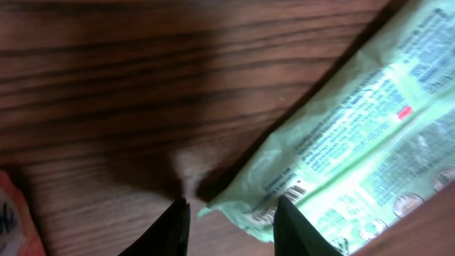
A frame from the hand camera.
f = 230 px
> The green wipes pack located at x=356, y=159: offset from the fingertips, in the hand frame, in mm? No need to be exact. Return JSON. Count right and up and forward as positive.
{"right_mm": 52, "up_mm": 20, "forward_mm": 7}
